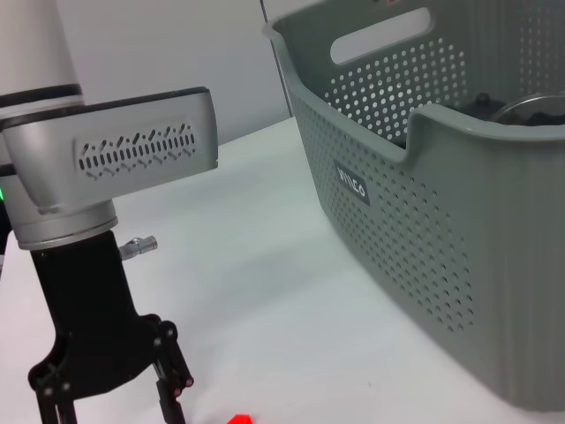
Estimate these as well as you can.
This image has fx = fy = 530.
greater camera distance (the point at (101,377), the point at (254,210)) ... the point at (254,210)
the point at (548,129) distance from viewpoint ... 203 millimeters
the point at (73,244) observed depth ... 276 millimeters
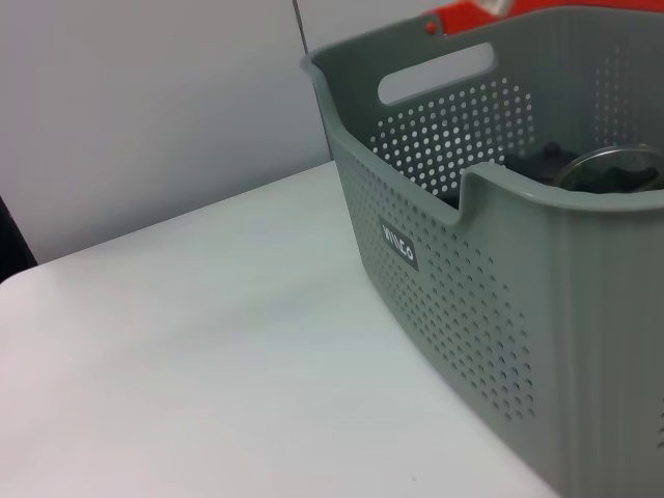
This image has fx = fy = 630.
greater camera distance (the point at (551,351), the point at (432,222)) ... the point at (432,222)
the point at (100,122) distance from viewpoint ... 709 millimeters
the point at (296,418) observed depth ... 427 millimeters
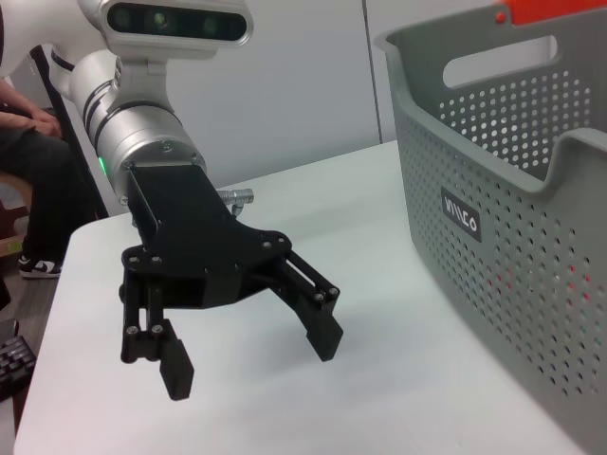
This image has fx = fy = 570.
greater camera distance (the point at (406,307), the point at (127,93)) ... the point at (406,307)
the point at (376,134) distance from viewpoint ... 791 millimeters
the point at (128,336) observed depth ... 267 millimeters
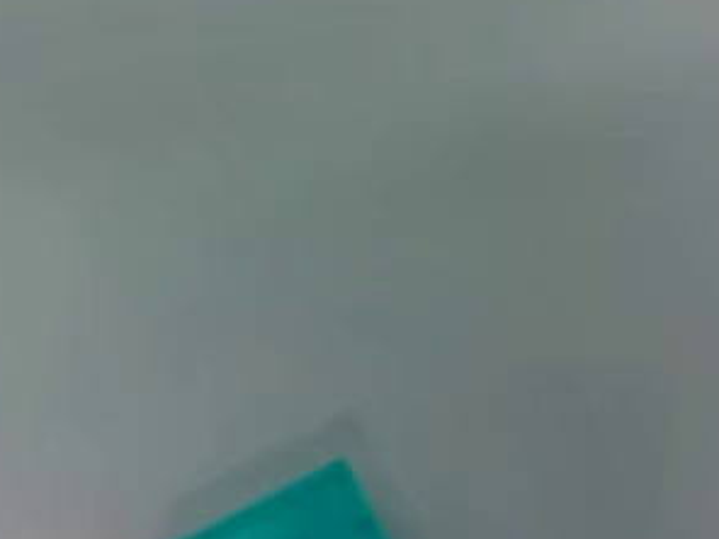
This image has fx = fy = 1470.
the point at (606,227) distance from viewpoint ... 225 millimeters
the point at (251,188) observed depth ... 220 millimeters
